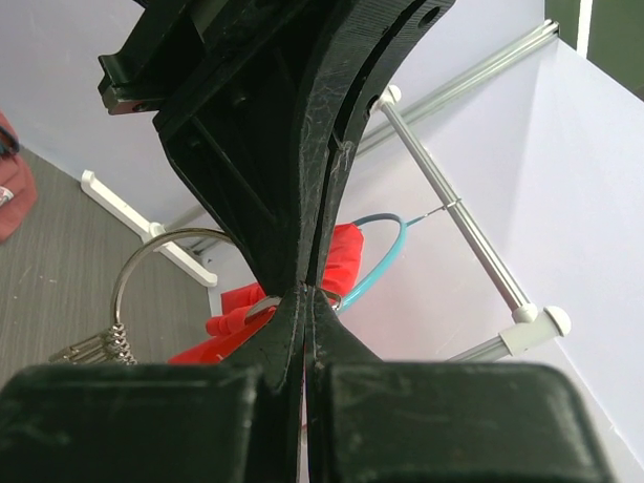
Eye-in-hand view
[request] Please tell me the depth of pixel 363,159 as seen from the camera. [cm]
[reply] 95.6 cm
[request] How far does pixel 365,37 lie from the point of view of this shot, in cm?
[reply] 10.8 cm
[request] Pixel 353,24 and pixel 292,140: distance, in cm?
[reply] 3.5 cm
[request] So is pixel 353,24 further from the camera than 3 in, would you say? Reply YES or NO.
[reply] YES
